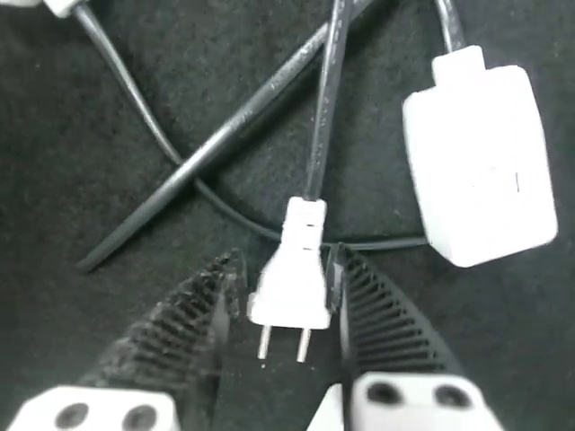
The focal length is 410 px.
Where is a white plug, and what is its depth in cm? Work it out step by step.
Location: (476, 138)
Edges: (454, 52), (501, 256)
Apparent size = sqrt((501 - 454)^2 + (256 - 52)^2) = 209 px
Physical size: about 5.5 cm
Depth = focal length * physical size / apparent size = 410 * 5.5 / 209 = 10.8 cm
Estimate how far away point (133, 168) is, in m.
0.122
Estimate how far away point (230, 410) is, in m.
0.143
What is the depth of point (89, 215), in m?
0.125
